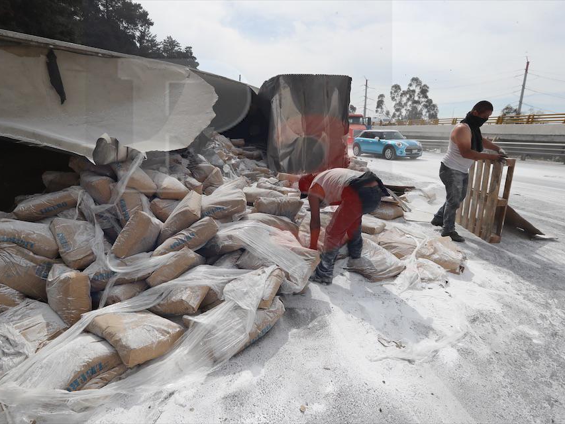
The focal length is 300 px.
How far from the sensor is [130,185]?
236 centimetres

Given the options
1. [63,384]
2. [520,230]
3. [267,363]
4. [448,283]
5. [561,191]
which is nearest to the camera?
[63,384]

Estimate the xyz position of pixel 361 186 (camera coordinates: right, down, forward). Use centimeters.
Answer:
(62, -20, 242)

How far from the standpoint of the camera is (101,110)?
2.76 metres

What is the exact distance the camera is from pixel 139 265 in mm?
1968

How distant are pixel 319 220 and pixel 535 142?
575 inches

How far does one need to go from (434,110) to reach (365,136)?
49.2 meters

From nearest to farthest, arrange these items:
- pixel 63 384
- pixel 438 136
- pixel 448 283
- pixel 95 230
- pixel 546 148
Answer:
pixel 63 384, pixel 95 230, pixel 448 283, pixel 546 148, pixel 438 136

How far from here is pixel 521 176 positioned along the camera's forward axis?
7940mm

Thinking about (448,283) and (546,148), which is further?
(546,148)

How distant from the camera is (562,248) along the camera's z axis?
362 centimetres

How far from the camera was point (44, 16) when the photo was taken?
989 cm

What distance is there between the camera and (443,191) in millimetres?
6026

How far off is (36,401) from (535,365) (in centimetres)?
271

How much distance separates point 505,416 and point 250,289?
146 centimetres

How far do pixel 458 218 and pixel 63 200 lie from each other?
448cm

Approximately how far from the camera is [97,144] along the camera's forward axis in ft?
7.34

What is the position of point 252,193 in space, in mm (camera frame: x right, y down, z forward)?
(-324, -198, 3164)

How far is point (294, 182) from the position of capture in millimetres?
4411

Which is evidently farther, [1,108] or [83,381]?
[1,108]

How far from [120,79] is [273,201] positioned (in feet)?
6.39

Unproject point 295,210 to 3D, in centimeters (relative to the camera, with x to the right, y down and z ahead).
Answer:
(12, -2, 291)

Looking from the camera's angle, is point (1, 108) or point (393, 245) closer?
point (1, 108)
